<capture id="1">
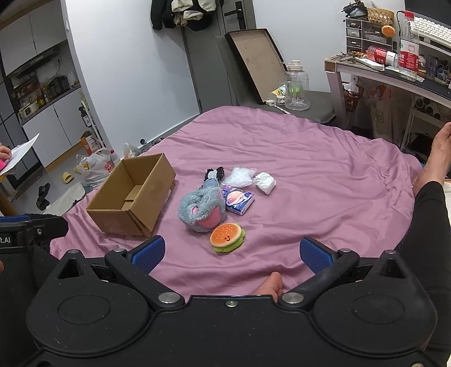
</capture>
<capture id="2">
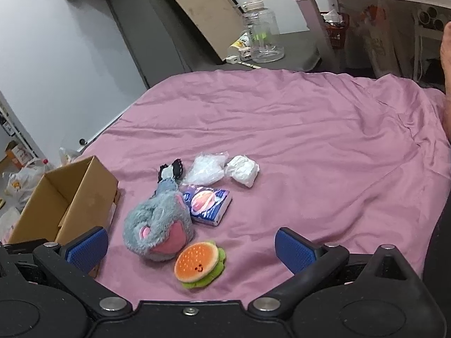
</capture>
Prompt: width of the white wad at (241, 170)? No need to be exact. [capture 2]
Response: That'd be about 5 cm.

